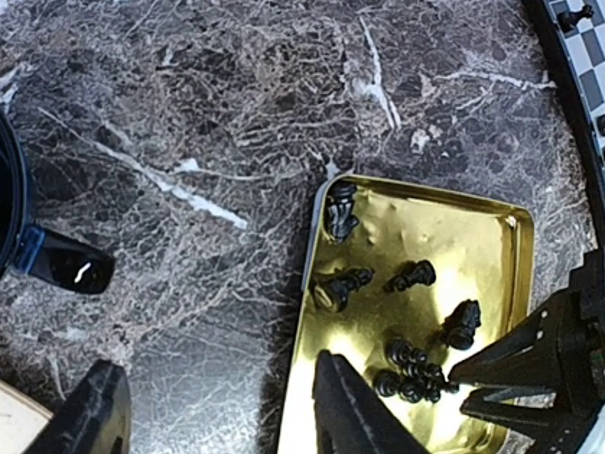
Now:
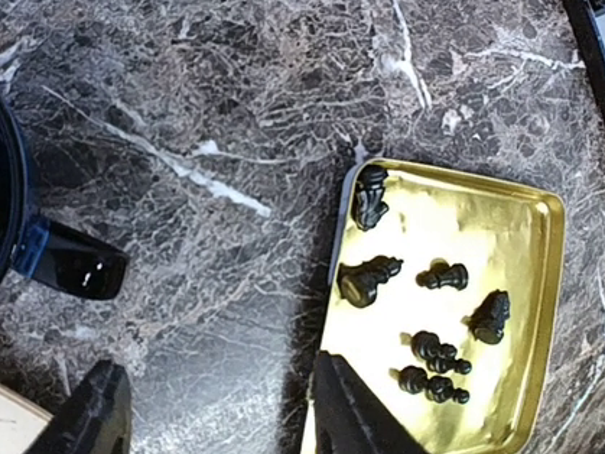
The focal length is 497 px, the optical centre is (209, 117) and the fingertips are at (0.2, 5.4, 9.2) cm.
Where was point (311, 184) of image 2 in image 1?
[285, 199]
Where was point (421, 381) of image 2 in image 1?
[393, 384]
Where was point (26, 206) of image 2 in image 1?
[24, 214]
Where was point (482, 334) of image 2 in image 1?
[454, 341]
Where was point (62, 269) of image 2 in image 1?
[56, 268]
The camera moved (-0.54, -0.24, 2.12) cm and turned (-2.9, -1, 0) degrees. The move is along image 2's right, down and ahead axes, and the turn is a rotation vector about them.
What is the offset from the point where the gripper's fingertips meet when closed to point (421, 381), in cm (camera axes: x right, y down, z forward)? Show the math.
In image 1: (393, 384)
Lens distortion: large, but it mostly cancels out here
Corrected for the turn = (393, 384) rotated by (2.9, 1, 0) degrees = (398, 354)
Parallax in y = 354 - 381 = -27 px
Pixels from centre = 354 - 117 = 237 px
Depth = (focal length * move down - pixels from centre * move ahead) / parallax = (497 * (-0.24) - 237 * 2.12) / (-27) = (-119.28 - 502.44) / (-27) = -621.72 / (-27) = 23.0 cm
Right of the camera ~ 11.7 cm
Down from the camera ~ 14.5 cm
From the fingertips = (right, down, depth) - fingertips = (11.7, 14.5, 23.0) - (0.2, 5.4, 9.2) = (11.5, 9.1, 13.8) cm
Between the fingers? no
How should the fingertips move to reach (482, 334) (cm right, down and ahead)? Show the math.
In image 1: (454, 341)
Lens distortion: too large to triangulate
Depth by eye ~ 23.8 cm
Right of the camera ~ 15.8 cm
Down from the camera ~ 12.5 cm
From the fingertips = (right, down, depth) - fingertips = (15.8, 12.5, 23.8) - (0.2, 5.4, 9.2) = (15.6, 7.1, 14.6) cm
Between the fingers? no
